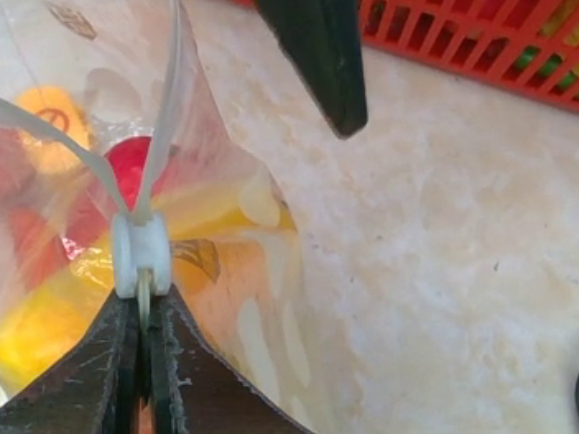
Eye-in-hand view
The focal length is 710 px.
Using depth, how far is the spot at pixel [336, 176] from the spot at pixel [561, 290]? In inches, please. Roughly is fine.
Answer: Roughly 6 inches
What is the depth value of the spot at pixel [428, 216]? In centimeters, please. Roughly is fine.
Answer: Roughly 45 centimeters
